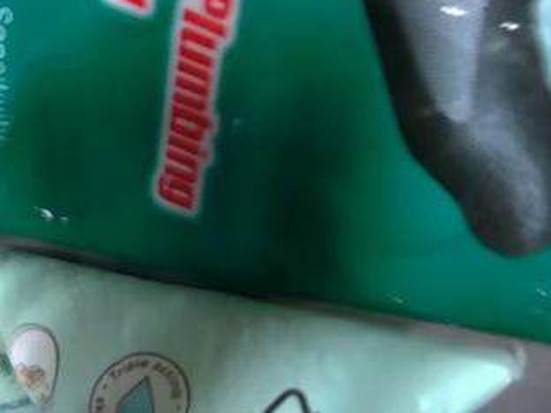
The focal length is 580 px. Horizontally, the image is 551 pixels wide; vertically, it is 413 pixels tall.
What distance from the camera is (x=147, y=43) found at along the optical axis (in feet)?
0.24

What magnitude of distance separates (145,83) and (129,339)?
34mm

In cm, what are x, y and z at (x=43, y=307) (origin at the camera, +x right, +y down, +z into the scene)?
(-3.2, 1.4, 7.4)

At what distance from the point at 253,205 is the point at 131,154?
0.02 m

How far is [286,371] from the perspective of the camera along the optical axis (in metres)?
0.07

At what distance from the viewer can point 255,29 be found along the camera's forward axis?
0.07 metres

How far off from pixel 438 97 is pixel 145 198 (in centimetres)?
4.0

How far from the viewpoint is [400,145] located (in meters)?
0.07

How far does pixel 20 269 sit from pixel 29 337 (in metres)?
0.01

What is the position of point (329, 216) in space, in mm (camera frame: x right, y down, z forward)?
(7, 1, 79)

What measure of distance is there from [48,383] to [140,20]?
0.160ft

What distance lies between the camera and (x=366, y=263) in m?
0.08

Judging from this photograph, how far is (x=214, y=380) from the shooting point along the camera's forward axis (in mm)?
69

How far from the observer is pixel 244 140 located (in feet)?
0.25

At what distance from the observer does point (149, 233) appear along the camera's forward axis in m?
0.08

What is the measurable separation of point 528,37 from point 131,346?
6.0cm

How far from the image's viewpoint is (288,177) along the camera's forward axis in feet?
0.26

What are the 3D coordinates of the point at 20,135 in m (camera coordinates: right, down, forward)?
(-0.037, -0.010, 0.079)
